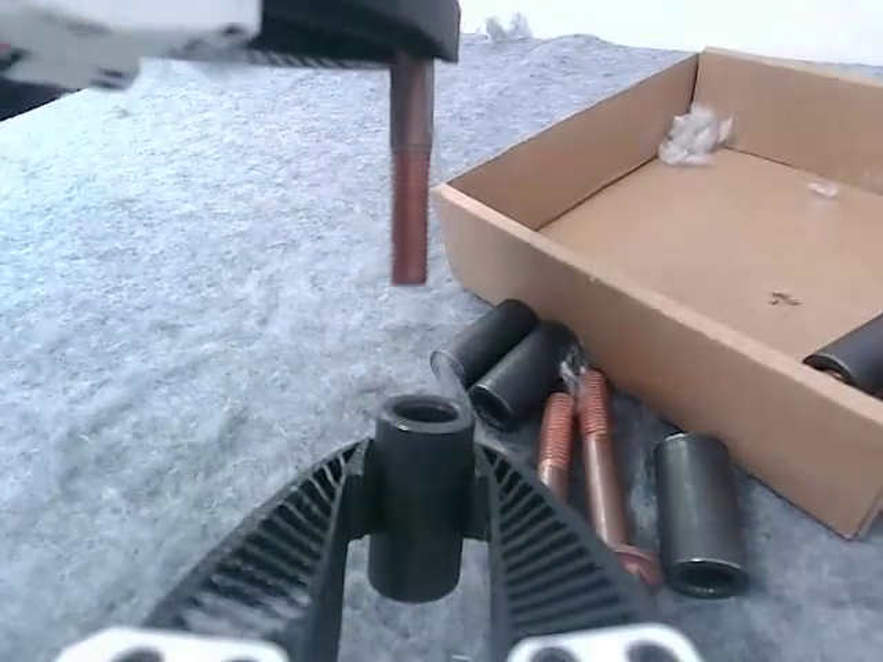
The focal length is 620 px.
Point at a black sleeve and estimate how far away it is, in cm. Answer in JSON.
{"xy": [417, 517], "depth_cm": 10.9}
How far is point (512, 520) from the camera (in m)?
0.098
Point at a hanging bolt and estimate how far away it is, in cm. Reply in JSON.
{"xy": [410, 181], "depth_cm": 13.1}
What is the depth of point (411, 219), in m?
0.133
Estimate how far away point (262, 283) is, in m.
0.265
